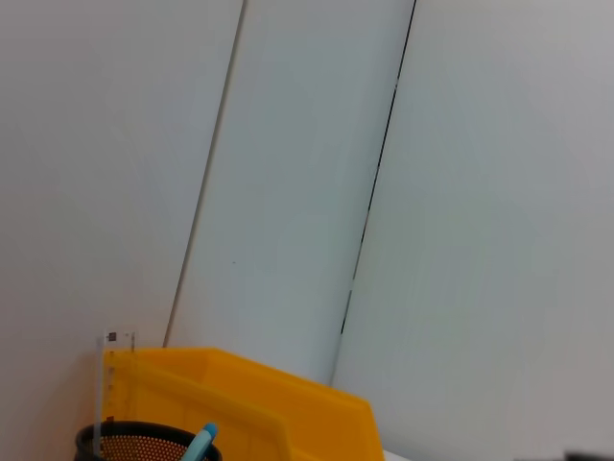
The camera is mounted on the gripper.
Seen from the camera, the ruler @ (107, 383) lies at a depth of 0.490 m.
The estimated depth of the point at (525, 207) from the camera is 0.783 m.
The camera depth at the point at (369, 230) is 0.888 m.
The camera is separated from the point at (272, 354) by 0.730 m.
The photo places the point at (195, 358) at a depth of 0.567 m.
The distance between the lens and the point at (259, 242) is 0.658 m.
The ruler @ (107, 383) and the point at (272, 354) sit about 0.273 m from each other.
The estimated depth of the point at (65, 379) from the camera is 0.469 m.
